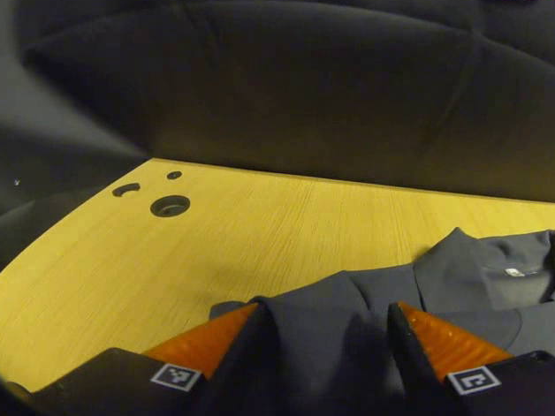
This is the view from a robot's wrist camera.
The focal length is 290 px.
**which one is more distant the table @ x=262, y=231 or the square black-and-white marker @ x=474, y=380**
The table.

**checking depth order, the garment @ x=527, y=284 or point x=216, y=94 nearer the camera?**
the garment @ x=527, y=284

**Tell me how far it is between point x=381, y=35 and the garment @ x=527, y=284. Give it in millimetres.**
Best guess: 335 mm.

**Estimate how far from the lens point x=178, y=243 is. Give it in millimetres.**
About 292 mm.

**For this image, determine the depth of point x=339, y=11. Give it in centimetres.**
It's about 21.4 cm away.

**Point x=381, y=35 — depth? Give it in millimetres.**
That's 223 mm.

